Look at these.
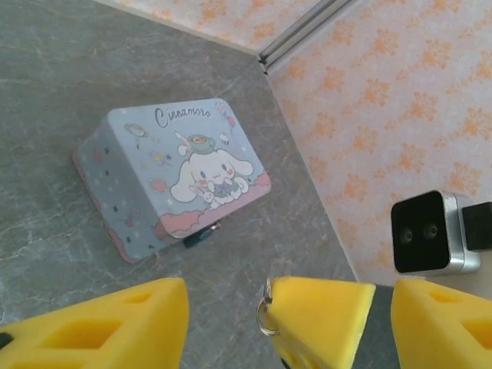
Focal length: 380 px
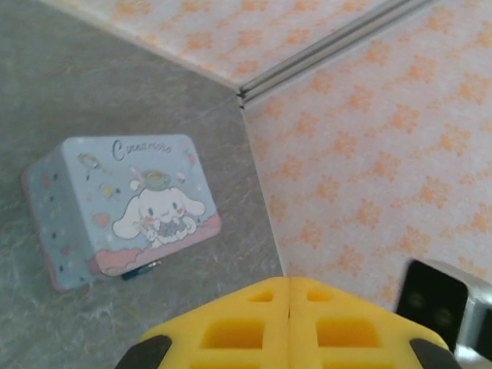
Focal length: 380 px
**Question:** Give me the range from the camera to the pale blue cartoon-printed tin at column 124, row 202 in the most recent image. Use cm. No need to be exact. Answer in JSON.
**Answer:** {"answer_cm": 36}

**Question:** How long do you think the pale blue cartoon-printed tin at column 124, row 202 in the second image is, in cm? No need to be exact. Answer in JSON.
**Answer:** {"answer_cm": 18}

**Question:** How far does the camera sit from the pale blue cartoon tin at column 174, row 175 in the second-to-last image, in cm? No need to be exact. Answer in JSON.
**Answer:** {"answer_cm": 35}

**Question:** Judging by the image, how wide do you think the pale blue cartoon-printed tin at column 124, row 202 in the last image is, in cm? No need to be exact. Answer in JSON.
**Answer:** {"answer_cm": 13}

